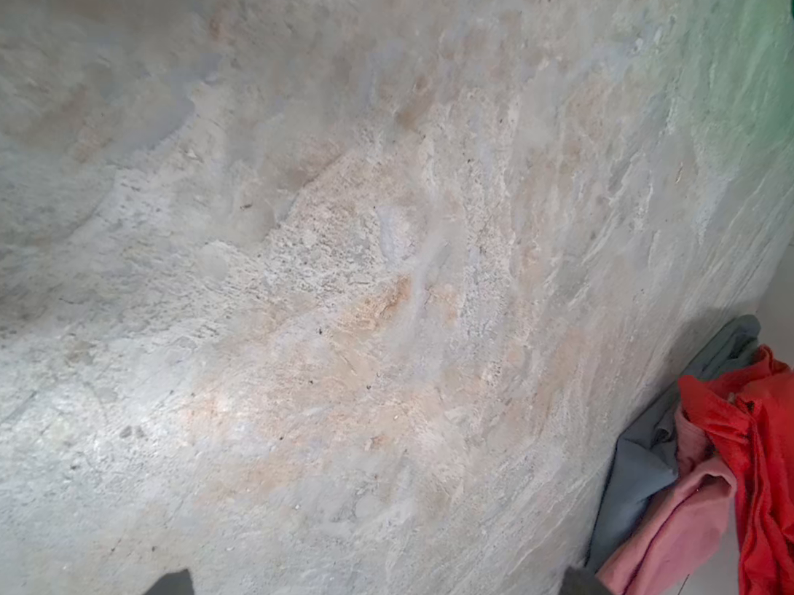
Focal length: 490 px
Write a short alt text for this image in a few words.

Crumpled fabrics beside a mottled stone-like surface

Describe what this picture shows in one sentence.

A mottled, stone-like surface fills most of the view, with a few crumpled pieces of fabric bunched at the lower right and two dark gripper tips at the bottom edge.

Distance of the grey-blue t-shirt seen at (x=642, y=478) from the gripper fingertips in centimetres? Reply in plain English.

Straight-line range from the fingertips to the grey-blue t-shirt seen at (x=642, y=478): 35.3 centimeters.

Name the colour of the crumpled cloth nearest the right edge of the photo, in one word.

Red

